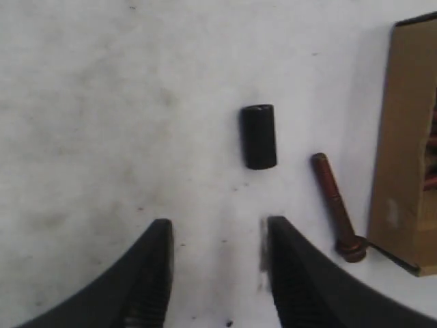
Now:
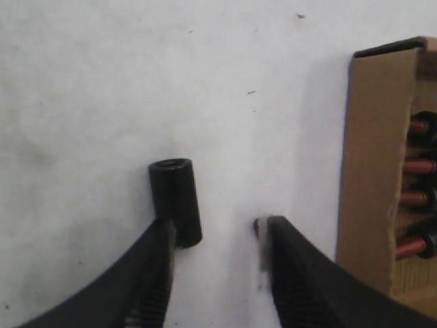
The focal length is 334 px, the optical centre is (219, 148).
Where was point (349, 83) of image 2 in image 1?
[390, 48]
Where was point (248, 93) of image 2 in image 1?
[312, 54]
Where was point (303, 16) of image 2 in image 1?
out of view
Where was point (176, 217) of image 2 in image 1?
[261, 146]
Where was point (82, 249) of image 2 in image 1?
[194, 168]
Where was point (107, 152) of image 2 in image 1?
[212, 98]
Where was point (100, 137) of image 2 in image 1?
[207, 86]
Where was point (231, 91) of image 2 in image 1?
[299, 53]
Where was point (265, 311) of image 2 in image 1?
[317, 226]
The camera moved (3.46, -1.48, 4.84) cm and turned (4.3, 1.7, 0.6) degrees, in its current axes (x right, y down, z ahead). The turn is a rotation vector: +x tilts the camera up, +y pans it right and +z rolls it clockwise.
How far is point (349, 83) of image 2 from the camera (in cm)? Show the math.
Match in image 1: (390, 48)
Lens distortion: small
With the camera's turn undone = (390, 48) rotated by (-4.3, -1.7, -0.6) degrees = (374, 74)
Parallax in x = 374 − 349 = 25 px
Pixels from centre = 374 − 219 = 155 px
Depth = (focal length × move right − pixels from centre × move ahead) ÷ parallax = (334 × 3.46 − 155 × 4.84) ÷ 25 = (1155.64 − 750.2) ÷ 25 = 405.44 ÷ 25 = 16.2 cm
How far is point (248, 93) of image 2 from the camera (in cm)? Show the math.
Match in image 1: (312, 54)
Lens distortion: small
With the camera's turn undone = (312, 54) rotated by (-4.3, -1.7, -0.6) degrees = (299, 80)
Parallax in x = 299 − 248 = 51 px
Pixels from centre = 299 − 219 = 80 px
Depth = (focal length × move right − pixels from centre × move ahead) ÷ parallax = (334 × 3.46 − 80 × 4.84) ÷ 51 = (1155.64 − 387.2) ÷ 51 = 768.44 ÷ 51 = 15.1 cm
